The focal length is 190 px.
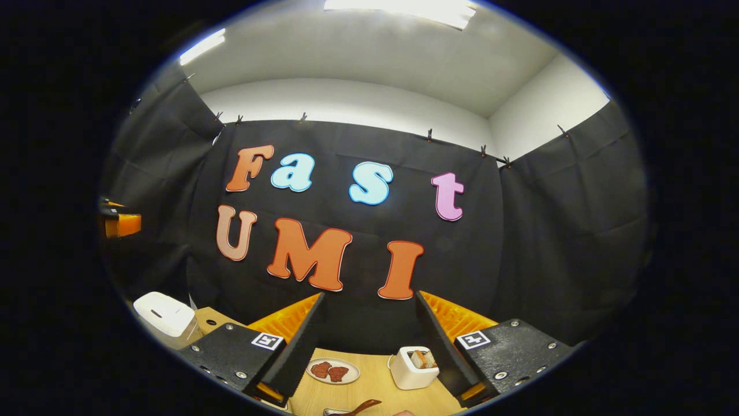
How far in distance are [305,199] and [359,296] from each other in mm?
564

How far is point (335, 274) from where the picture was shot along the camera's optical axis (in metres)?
0.74

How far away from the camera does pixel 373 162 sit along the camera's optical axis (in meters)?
0.91

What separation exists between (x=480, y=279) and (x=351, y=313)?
648 mm

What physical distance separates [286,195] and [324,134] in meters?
0.46

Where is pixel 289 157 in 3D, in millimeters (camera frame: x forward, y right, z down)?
(897, -449, -334)

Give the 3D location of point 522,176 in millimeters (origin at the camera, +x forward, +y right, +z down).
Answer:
(782, 869, -229)

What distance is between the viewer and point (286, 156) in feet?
2.96

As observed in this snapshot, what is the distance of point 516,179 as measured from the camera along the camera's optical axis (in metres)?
0.83

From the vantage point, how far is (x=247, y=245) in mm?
762

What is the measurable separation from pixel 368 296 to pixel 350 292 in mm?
80

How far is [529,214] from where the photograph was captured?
2.248ft

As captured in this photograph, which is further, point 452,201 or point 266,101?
point 266,101

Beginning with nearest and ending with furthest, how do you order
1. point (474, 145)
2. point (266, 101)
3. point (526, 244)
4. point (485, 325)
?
1. point (485, 325)
2. point (526, 244)
3. point (266, 101)
4. point (474, 145)

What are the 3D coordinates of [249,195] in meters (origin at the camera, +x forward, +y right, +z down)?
(0.836, -0.664, -0.097)

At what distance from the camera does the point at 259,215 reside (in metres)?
0.81

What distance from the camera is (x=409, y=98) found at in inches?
64.22

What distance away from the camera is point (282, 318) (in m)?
0.09

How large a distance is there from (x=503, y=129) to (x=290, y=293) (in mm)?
2638

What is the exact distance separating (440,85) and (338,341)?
278.9cm

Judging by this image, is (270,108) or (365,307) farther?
(270,108)

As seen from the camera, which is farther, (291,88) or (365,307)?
(291,88)

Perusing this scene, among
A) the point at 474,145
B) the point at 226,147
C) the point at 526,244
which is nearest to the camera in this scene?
the point at 526,244
